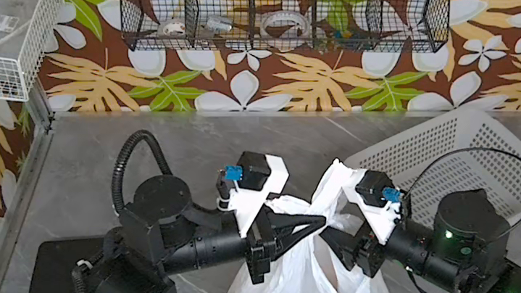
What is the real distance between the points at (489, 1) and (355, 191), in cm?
66.6
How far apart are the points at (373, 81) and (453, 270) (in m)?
0.689
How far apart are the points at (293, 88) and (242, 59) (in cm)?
14.1
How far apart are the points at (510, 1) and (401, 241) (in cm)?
66.4
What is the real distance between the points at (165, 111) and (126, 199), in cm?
77.9
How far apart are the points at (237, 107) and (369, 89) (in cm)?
31.2
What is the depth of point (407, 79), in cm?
120.5
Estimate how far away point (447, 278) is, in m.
0.589
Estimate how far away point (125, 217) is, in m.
0.511
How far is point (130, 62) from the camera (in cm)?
115.9
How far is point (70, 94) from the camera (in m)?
1.225
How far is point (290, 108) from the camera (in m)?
1.266
